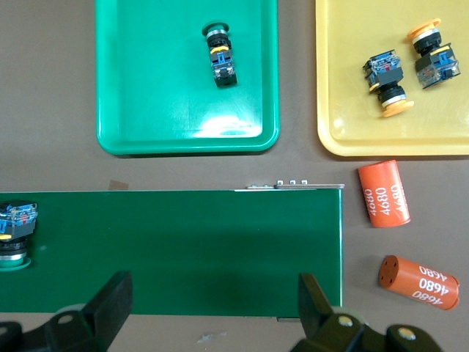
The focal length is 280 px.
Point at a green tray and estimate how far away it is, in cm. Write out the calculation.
Location: (160, 102)
Edge pixels: (97, 77), (278, 75)
Size in the image = √((278 − 97)² + (77 − 75)²) = 181 px
Real size ≈ 25.0 cm
Distance from the camera = focal length × real size / size in the image = 280 × 25.0 / 181 = 38.7 cm
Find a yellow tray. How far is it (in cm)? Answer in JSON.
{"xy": [357, 29], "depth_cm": 39.2}
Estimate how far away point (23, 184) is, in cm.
42.4
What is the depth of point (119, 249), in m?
0.341
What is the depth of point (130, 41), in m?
0.413
